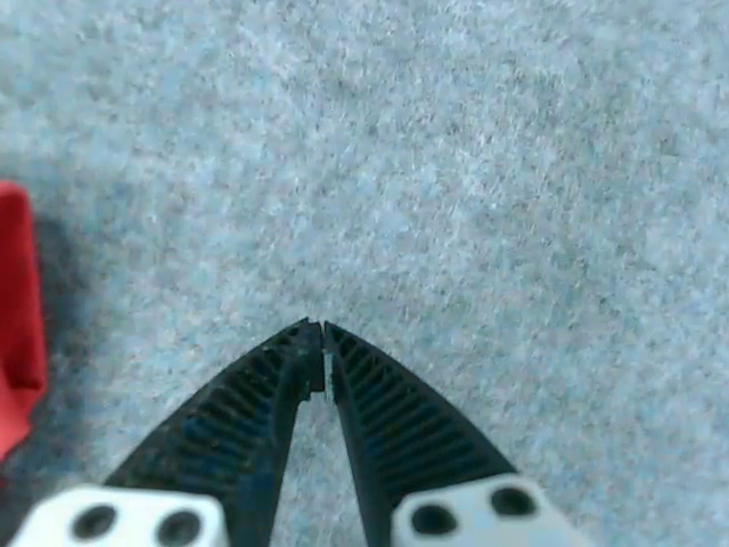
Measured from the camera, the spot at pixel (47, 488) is 12.8 cm away.
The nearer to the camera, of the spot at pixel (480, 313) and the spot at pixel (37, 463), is the spot at pixel (37, 463).
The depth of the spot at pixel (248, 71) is 13.1 cm.
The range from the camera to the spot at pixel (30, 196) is 12.2 cm.
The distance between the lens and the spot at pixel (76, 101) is 12.3 cm.
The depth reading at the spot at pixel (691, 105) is 16.8 cm.
